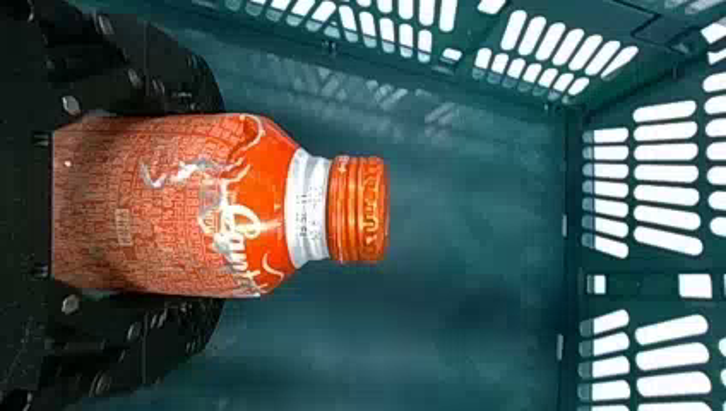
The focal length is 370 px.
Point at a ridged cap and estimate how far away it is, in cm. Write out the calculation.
Pixel: (360, 208)
Opposite edges: (357, 156), (357, 262)
Apparent size = 262 - 156 = 106 px
Real size ~ 4.1 cm
Depth = focal length * real size / apparent size = 370 * 4.1 / 106 = 14.3 cm
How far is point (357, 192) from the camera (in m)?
0.137
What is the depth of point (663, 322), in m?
0.205
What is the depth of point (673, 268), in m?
0.205
